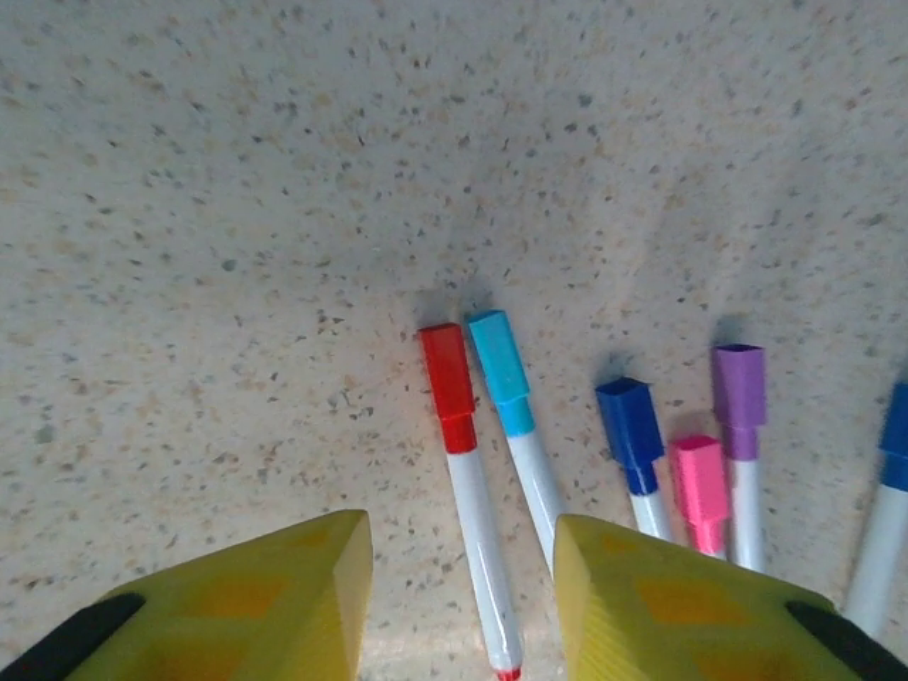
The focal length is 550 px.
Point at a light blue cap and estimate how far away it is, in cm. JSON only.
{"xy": [490, 329], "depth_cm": 14.6}
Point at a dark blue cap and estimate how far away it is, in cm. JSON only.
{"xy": [626, 403], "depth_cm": 15.5}
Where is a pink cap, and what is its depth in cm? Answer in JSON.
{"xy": [698, 467], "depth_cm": 16.4}
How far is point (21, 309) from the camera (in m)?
0.14
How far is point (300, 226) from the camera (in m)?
0.15
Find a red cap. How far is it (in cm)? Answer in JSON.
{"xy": [443, 341], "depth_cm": 14.5}
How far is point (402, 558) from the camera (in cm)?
15.9
